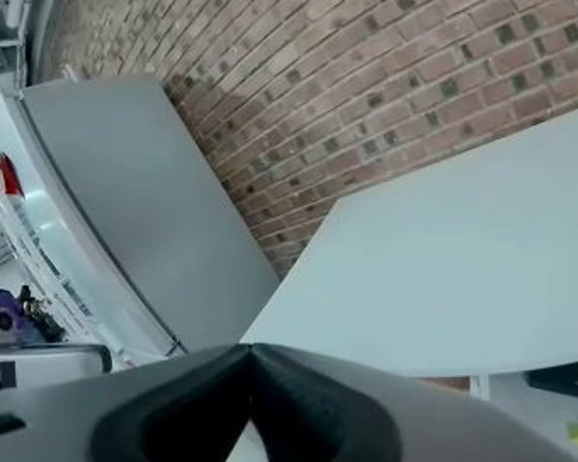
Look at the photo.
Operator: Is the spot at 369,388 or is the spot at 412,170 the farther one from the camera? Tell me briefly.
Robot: The spot at 412,170 is deeper.
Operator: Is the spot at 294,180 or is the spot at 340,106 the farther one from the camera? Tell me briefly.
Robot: The spot at 294,180 is deeper.
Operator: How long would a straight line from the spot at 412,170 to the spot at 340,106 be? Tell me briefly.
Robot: Close to 27.7 cm.
